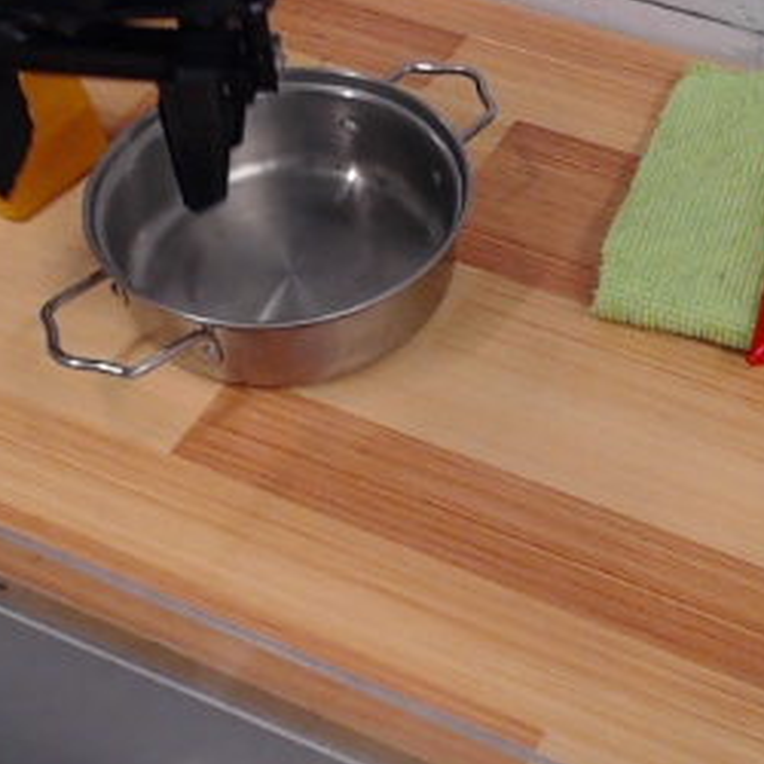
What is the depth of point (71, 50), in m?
0.44
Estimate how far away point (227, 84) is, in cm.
44.3
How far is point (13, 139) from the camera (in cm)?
48.4
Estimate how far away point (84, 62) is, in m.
0.45
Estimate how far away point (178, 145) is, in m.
0.45
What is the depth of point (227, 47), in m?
0.44
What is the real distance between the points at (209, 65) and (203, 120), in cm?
1.5
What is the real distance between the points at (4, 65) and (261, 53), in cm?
6.4
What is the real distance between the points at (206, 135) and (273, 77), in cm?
2.2
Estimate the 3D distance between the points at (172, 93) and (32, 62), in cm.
3.9
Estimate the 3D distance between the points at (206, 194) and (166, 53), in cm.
4.1
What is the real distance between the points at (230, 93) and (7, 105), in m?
0.07
